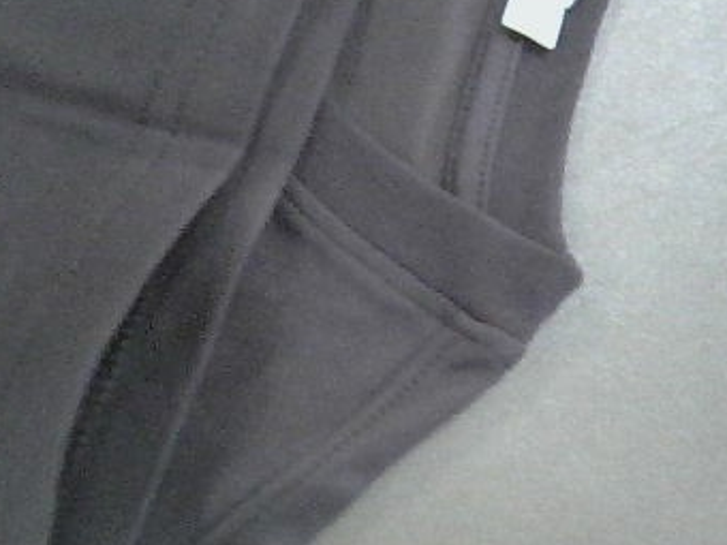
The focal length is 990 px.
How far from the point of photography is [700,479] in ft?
0.61

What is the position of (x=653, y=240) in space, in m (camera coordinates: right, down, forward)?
(0.058, -0.006, 0.199)

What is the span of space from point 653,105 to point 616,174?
1.8 cm

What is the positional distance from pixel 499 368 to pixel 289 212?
5.0cm

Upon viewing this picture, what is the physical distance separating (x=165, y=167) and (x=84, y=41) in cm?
2.9

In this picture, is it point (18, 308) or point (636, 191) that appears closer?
point (18, 308)

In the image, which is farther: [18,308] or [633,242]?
[633,242]

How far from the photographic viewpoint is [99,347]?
0.570 ft

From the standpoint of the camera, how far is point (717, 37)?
21.3 cm

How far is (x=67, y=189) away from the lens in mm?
183

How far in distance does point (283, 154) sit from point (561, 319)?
0.06 metres

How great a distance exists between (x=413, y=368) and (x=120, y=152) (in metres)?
0.07

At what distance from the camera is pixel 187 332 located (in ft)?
0.59

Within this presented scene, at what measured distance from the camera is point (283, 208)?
189mm

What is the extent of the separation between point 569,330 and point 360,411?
4.5cm

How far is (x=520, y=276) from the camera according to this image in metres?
0.19

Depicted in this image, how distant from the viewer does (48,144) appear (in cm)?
18.6

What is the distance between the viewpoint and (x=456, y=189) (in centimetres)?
19.4

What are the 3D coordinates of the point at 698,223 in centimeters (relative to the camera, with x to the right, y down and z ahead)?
(6.8, -1.0, 20.1)

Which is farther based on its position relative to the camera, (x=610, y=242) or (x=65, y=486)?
(x=610, y=242)

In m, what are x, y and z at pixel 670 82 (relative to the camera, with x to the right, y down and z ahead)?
(0.065, -0.040, 0.209)
